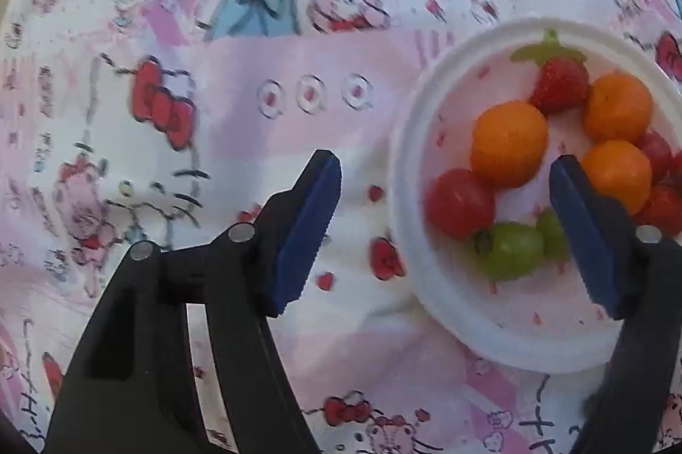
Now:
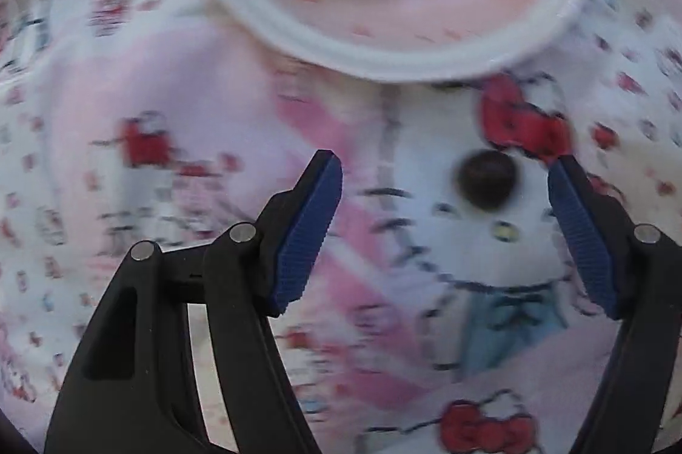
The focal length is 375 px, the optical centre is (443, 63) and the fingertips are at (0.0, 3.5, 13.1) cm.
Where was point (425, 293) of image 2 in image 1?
out of view
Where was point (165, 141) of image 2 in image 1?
[364, 407]
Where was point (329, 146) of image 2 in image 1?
[501, 399]
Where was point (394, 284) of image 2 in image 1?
out of view
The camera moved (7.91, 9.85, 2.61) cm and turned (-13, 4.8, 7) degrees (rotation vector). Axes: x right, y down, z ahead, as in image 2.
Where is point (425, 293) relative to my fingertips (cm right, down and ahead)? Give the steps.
In image 1: out of view, so can't triangulate
Depth ≈ 11.3 cm
Right of the camera ≈ -0.6 cm
Down from the camera ≈ 8.1 cm
Offset = (right, down, depth) − fingertips = (-0.6, 8.1, 11.3) − (0.0, 3.5, 13.1) = (-0.6, 4.6, -1.8) cm
Between the fingers? no
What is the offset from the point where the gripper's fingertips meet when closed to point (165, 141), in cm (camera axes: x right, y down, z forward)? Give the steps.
In image 1: (364, 407)
Lens distortion: too large to triangulate
Depth ≈ 11.3 cm
Right of the camera ≈ -10.8 cm
Down from the camera ≈ 3.0 cm
Offset = (right, down, depth) − fingertips = (-10.8, 3.0, 11.3) − (0.0, 3.5, 13.1) = (-10.8, -0.5, -1.8) cm
Between the fingers? no
